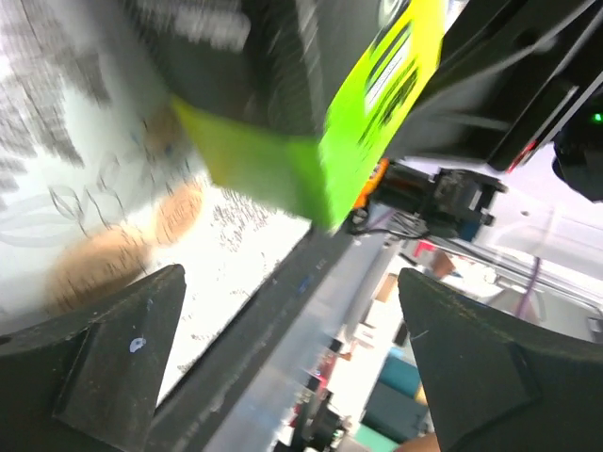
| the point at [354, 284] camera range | 30.5in |
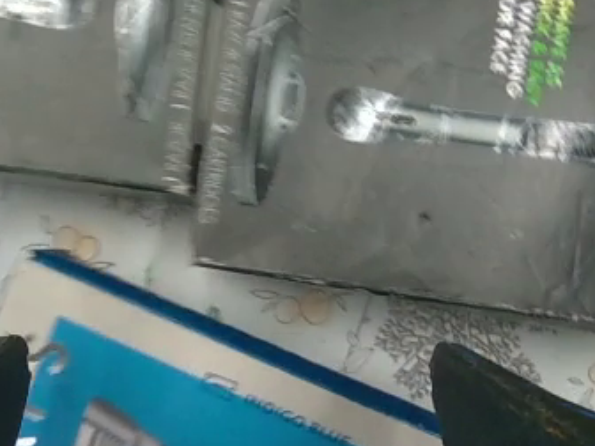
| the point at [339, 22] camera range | 7.7in |
